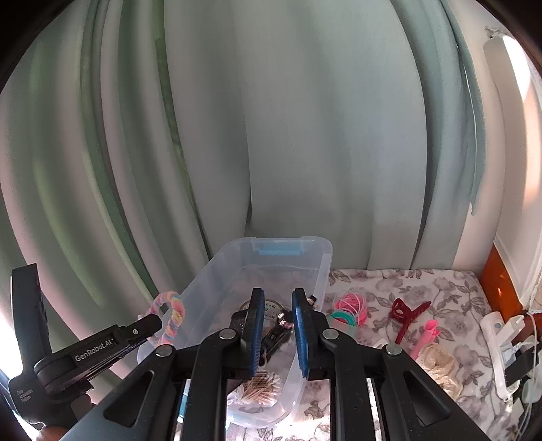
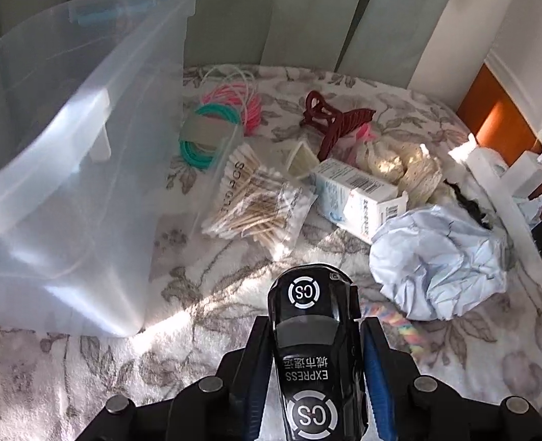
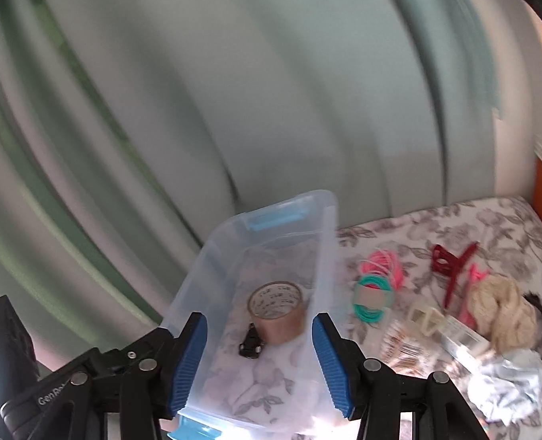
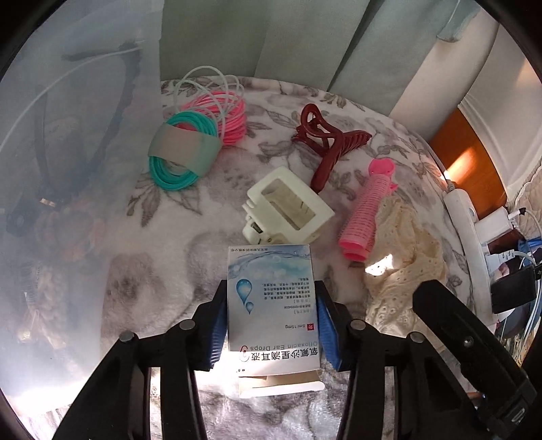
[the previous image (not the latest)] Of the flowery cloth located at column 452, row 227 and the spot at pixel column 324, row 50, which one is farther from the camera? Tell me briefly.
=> The flowery cloth located at column 452, row 227 is further.
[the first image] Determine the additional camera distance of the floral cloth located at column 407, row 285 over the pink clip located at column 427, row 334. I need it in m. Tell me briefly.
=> About 0.146 m.
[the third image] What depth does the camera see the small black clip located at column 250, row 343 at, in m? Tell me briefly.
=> 0.347 m or so.
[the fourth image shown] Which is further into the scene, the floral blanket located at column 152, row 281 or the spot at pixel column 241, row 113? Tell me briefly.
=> The spot at pixel column 241, row 113, by depth.
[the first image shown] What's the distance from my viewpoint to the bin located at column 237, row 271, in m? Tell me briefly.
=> The depth is 0.427 m.
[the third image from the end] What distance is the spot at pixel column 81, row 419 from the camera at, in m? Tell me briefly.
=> The camera is 0.163 m from the spot at pixel column 81, row 419.
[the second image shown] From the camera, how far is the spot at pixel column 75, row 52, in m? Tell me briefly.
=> 0.300 m.
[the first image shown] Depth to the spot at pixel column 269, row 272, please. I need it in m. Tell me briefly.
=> Maybe 0.434 m.
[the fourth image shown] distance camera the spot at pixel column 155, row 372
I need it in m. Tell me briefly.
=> About 0.091 m.
